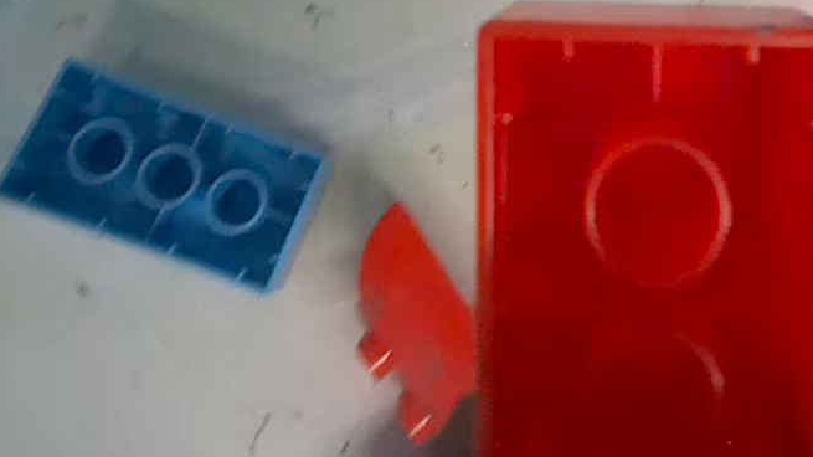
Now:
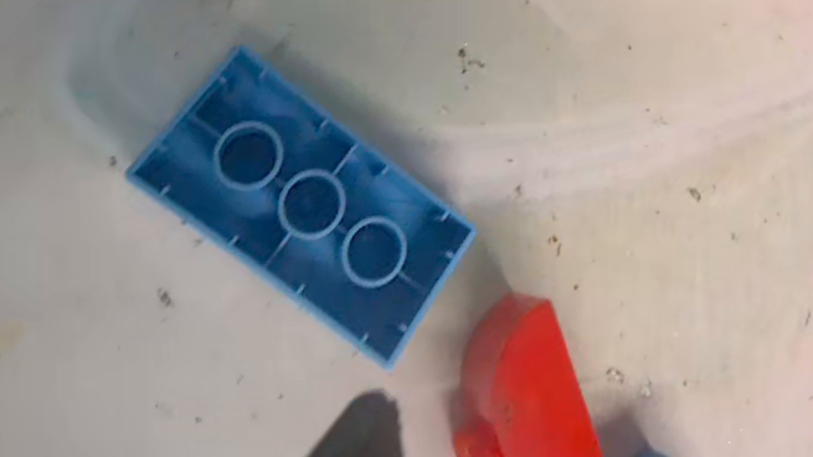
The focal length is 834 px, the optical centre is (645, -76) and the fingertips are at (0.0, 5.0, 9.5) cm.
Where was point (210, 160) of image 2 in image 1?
[69, 163]
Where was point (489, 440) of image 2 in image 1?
[377, 338]
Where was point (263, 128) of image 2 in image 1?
[110, 123]
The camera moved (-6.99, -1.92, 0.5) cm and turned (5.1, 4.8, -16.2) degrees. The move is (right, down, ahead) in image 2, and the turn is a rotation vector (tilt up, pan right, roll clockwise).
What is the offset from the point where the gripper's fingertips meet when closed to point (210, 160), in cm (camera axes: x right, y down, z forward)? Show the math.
Same point in image 1: (69, 163)
Lens distortion: small
With the camera's turn undone = (69, 163) rotated by (-5.1, -4.8, 16.2) degrees = (-115, 65)
Shift in x = -115 - 210 = -325 px
Pixels from centre = -115 - 645 = -760 px
Depth = (focal length × move right - pixels from centre × move ahead) / shift = (834 × (-6.99) - (-760) × 0.5) / (-325) = (-5829.66 - (-380)) / (-325) = -5449.66 / (-325) = 16.8 cm
Right of the camera ≈ -8.7 cm
Down from the camera ≈ 4.4 cm
Offset = (right, down, depth) - fingertips = (-8.7, 4.4, 16.8) - (0.0, 5.0, 9.5) = (-8.7, -0.6, 7.3) cm
Would the fingertips close on that exact spot? no
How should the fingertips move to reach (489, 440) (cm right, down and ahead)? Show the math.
Same point in image 1: (377, 338)
Lens distortion: small
With the camera's turn undone = (377, 338) rotated by (-5.1, -4.8, 16.2) degrees = (157, 341)
Shift in x = 157 - 489 = -332 px
Pixels from centre = 157 - 645 = -488 px
Depth = (focal length × move right - pixels from centre × move ahead) / shift = (834 × (-6.99) - (-488) × 0.5) / (-332) = (-5829.66 - (-244)) / (-332) = -5585.66 / (-332) = 16.8 cm
Right of the camera ≈ -3.1 cm
Down from the camera ≈ 9.7 cm
Offset = (right, down, depth) - fingertips = (-3.1, 9.7, 16.8) - (0.0, 5.0, 9.5) = (-3.1, 4.7, 7.3) cm
Would the fingertips close on that exact spot? no
